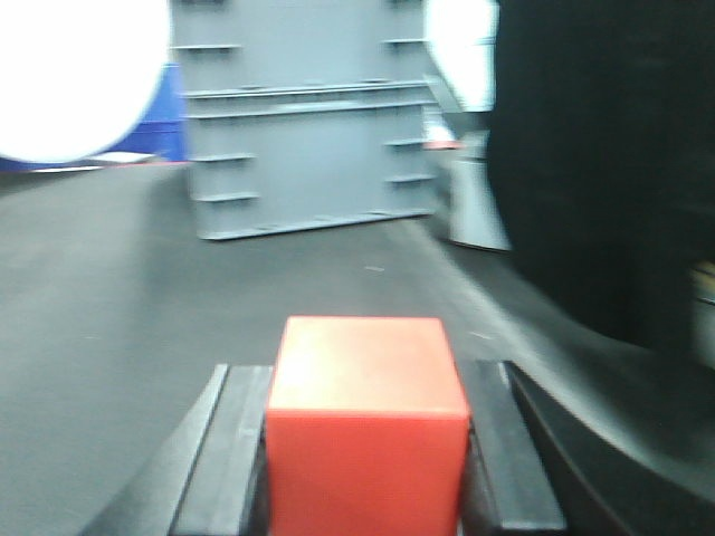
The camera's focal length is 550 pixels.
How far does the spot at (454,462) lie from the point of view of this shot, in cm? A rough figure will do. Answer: 9 centimeters
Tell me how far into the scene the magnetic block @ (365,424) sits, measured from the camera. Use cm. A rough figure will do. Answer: 9 centimeters
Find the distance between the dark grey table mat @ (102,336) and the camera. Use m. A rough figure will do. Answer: 0.63 meters
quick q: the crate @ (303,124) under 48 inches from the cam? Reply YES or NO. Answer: YES
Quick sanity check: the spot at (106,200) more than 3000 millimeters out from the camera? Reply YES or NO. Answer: NO
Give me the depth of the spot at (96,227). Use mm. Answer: 976 millimeters
